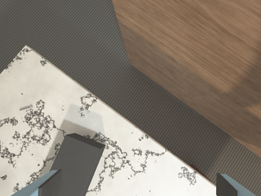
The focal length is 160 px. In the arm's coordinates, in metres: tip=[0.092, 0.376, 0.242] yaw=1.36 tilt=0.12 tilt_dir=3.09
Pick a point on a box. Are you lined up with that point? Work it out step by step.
Box: at (77, 163)
Going straight down, the gripper lands at: (144, 136)
Offset right in the image ≈ -0.123 m
Offset up in the image ≈ -0.051 m
Image right, in the arm's axes = (cos(yaw), sin(yaw)) = (cos(1.36), sin(1.36)) = (0.209, 0.978)
Image up, in the arm's axes = (-sin(yaw), cos(yaw)) = (-0.978, 0.209)
Move = offset right · image right + offset up · image up = -0.123 · (0.209, 0.978) + (-0.051) · (-0.978, 0.209) = (0.024, -0.131) m
New position = tip + move = (0.092, 0.376) + (0.024, -0.131) = (0.116, 0.245) m
Distance to move = √(0.024² + (-0.131)²) = 0.133 m
Lined up (within 0.02 m)? 0.133 ≥ 0.02, so no
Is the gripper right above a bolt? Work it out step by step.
Bolt: at (26, 107)
Going straight down, the gripper lands at: (144, 136)
Offset right in the image ≈ -0.261 m
Offset up in the image ≈ 0.053 m
Image right, in the arm's axes = (cos(yaw), sin(yaw)) = (cos(1.36), sin(1.36)) = (0.209, 0.978)
Image up, in the arm's axes = (-sin(yaw), cos(yaw)) = (-0.978, 0.209)
Move = offset right · image right + offset up · image up = -0.261 · (0.209, 0.978) + 0.053 · (-0.978, 0.209) = (-0.106, -0.244) m
New position = tip + move = (0.092, 0.376) + (-0.106, -0.244) = (-0.014, 0.132) m
Distance to move = √((-0.106)² + (-0.244)²) = 0.266 m
Lined up (within 0.02 m)? 0.266 ≥ 0.02, so no
